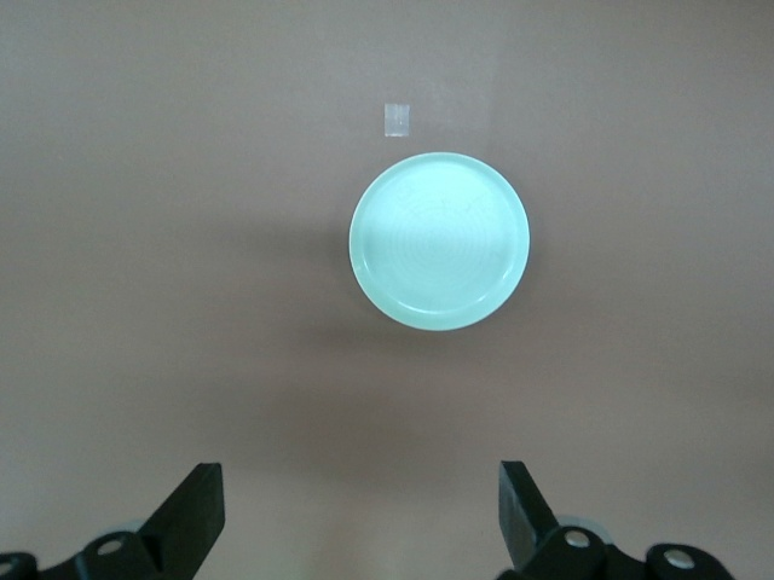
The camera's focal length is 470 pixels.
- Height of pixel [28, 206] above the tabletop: 0.0 inches.
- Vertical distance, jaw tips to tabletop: 13.9 inches.
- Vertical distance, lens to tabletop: 19.4 inches.
